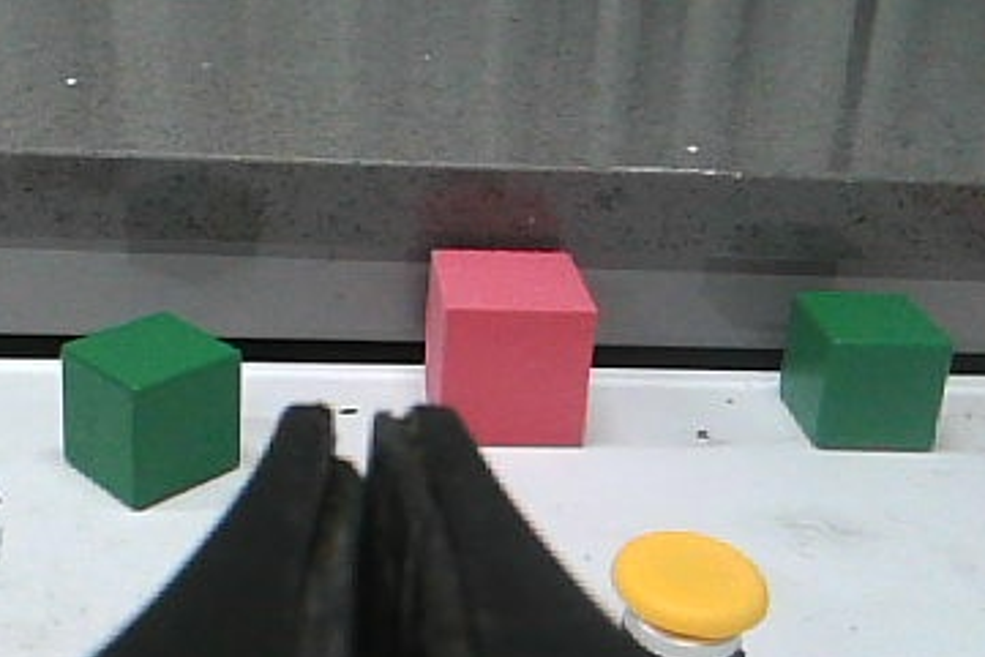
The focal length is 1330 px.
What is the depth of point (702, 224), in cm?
57.6
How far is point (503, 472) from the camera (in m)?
0.510
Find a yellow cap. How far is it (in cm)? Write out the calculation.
Pixel: (688, 584)
Opposite edges: (618, 586), (765, 586)
Apparent size = 765 - 618 = 147 px
Physical size ≈ 3.6 cm
Depth = focal length × physical size / apparent size = 1330 × 3.6 / 147 = 32.6 cm
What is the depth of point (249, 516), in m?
0.094
